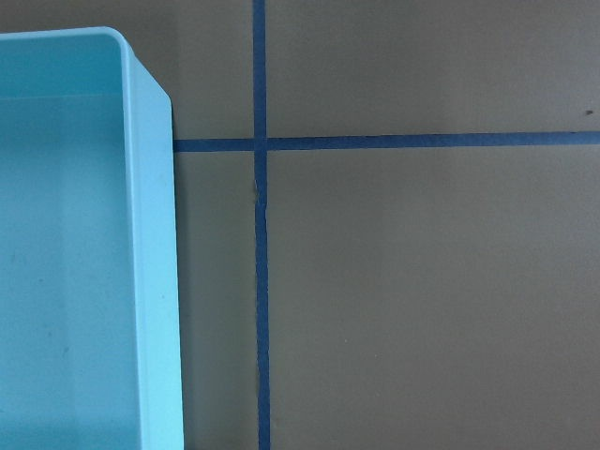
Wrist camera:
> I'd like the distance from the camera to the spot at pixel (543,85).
around 34.5 cm
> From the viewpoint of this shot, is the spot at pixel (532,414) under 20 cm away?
nope
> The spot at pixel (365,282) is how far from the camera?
around 35.5 cm
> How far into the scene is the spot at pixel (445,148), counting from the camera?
around 34.9 cm
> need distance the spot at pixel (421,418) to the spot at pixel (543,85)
around 28.7 cm
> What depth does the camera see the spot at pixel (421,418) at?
around 35.8 cm
